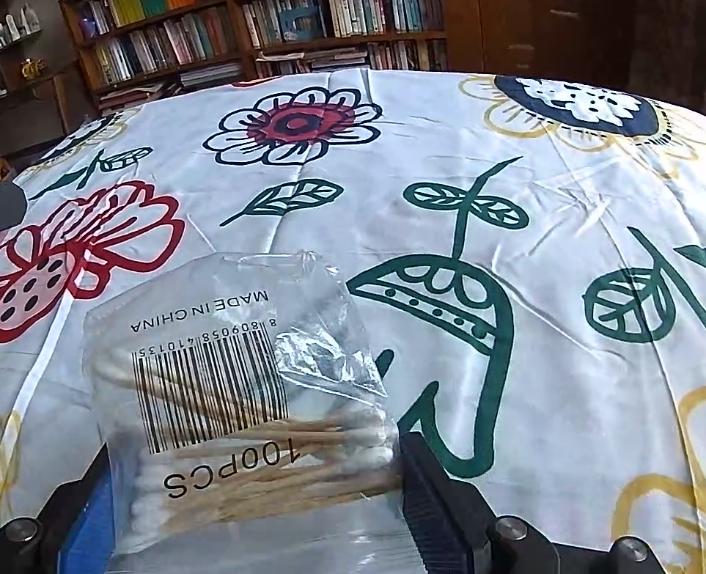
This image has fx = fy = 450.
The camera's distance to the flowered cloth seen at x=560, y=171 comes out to 26.2 centimeters.
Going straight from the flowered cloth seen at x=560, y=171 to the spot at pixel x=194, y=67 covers 182.5 centimeters.
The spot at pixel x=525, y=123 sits 31.4 centimeters from the camera.
